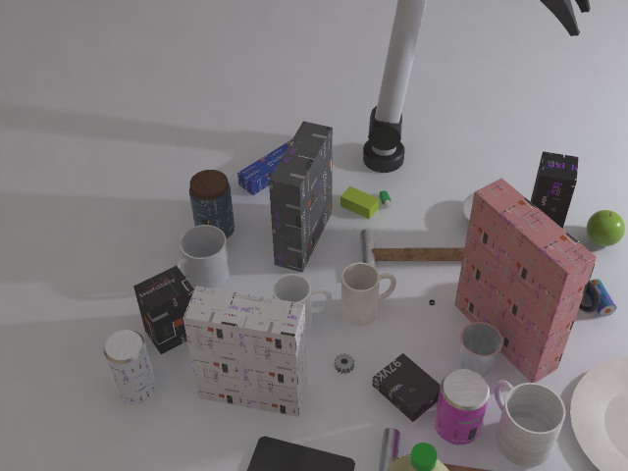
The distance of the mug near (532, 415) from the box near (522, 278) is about 0.23 metres.
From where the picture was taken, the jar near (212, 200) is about 1.56 metres away.
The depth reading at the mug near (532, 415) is 1.35 metres.
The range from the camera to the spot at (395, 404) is 1.38 metres.
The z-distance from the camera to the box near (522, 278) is 1.31 metres.
